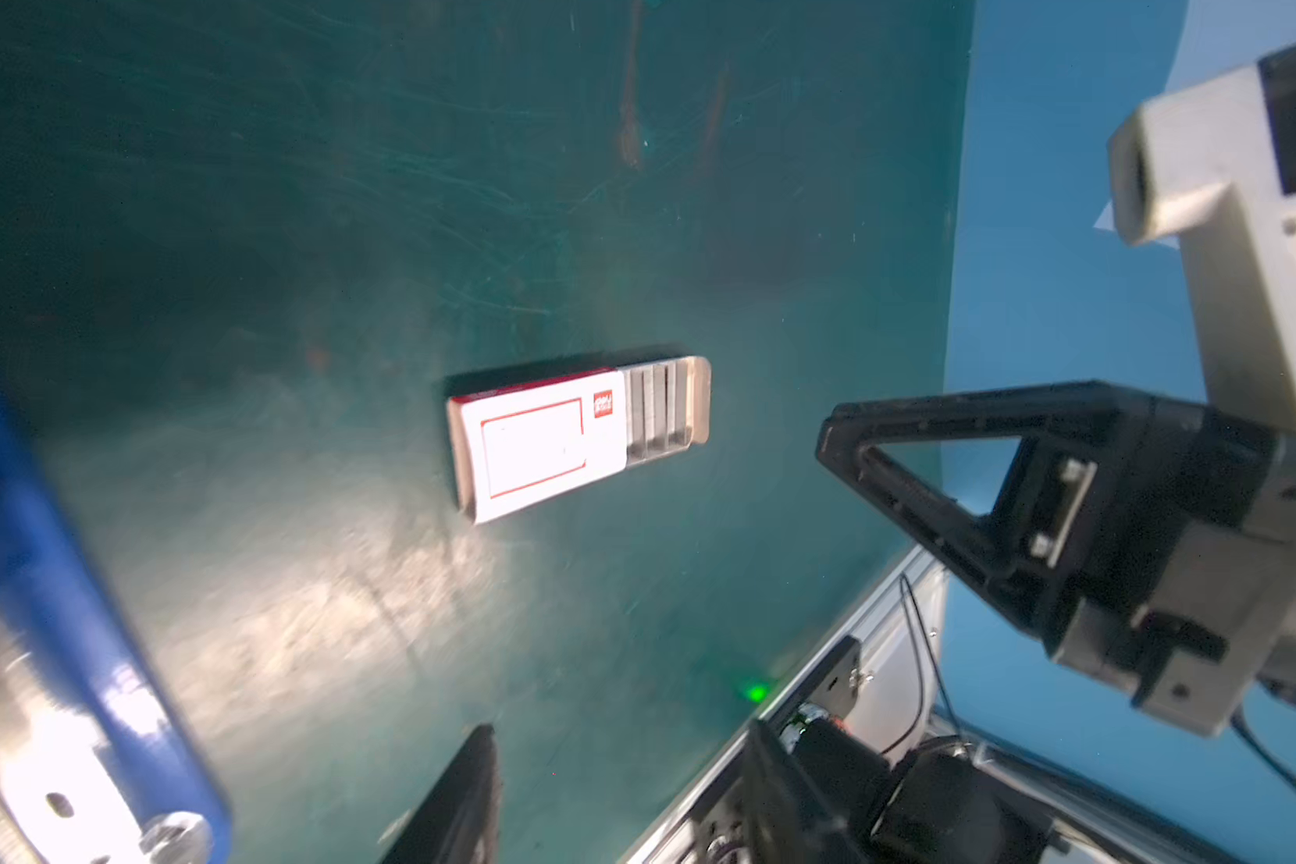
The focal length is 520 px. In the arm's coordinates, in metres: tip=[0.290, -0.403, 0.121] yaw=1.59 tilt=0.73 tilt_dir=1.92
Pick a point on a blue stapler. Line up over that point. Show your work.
Blue stapler: at (3, 576)
Going straight down, the gripper lands at: (397, 544)
Offset right in the image ≈ -0.085 m
Offset up in the image ≈ 0.018 m, after correcting for the viewing angle (in raw pixels, the point is below the landing spot)
Image right, in the arm's axes = (cos(yaw), sin(yaw)) = (cos(1.59), sin(1.59)) = (-0.019, 1.000)
Image up, in the arm's axes = (-sin(yaw), cos(yaw)) = (-1.000, -0.019)
Move = offset right × image right + offset up × image up = -0.085 × (-0.019, 1.000) + 0.018 × (-1.000, -0.019) = (-0.016, -0.085) m
Target = tip + move = (0.290, -0.403) + (-0.016, -0.085) = (0.274, -0.488) m
Distance to move = √((-0.016)² + (-0.085)²) = 0.086 m
Already lined up (within 0.02 m)? 0.086 ≥ 0.02, so no
